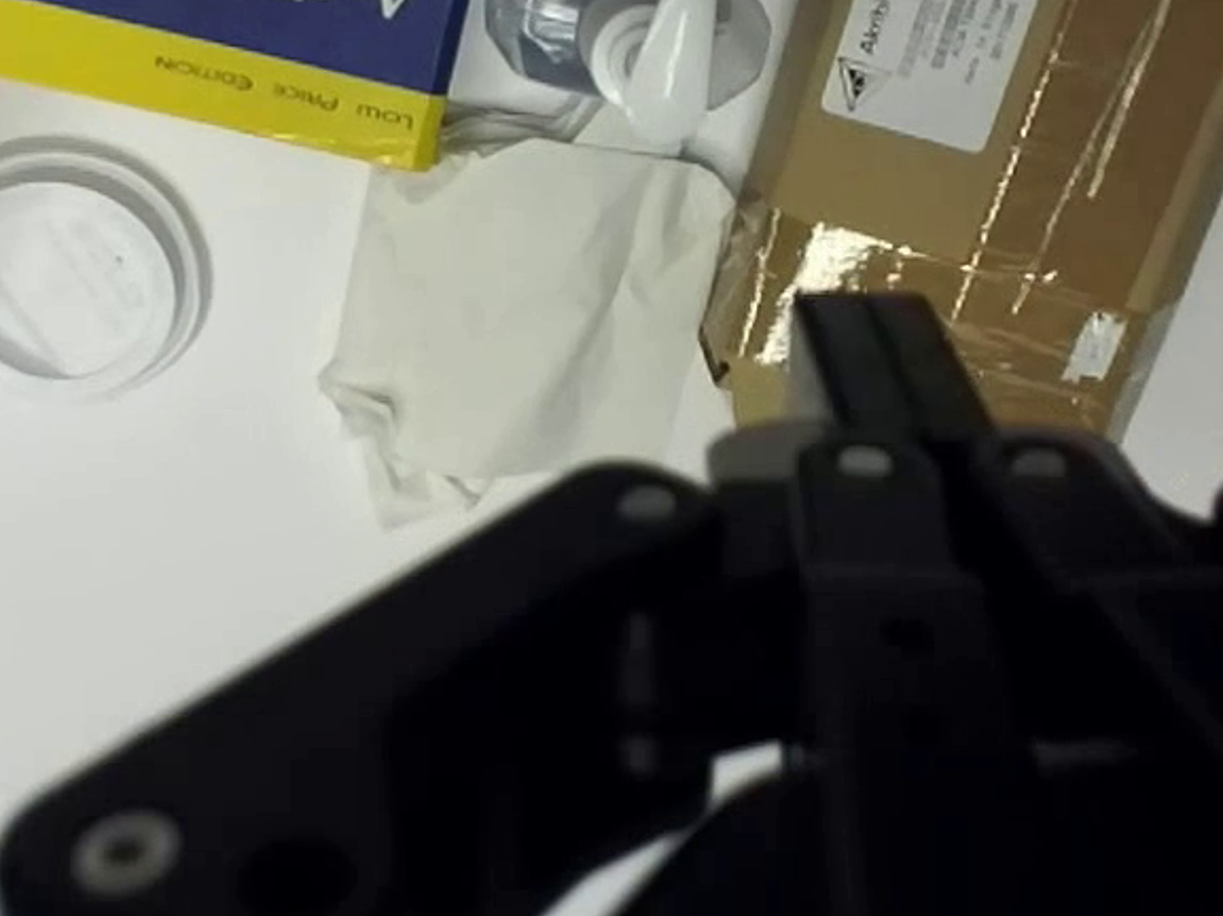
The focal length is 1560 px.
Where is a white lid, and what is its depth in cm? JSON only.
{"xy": [58, 257], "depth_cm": 49.7}
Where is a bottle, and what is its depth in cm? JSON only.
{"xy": [622, 18], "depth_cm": 36.5}
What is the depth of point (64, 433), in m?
0.53
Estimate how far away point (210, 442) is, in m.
0.54
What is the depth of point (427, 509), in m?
0.55
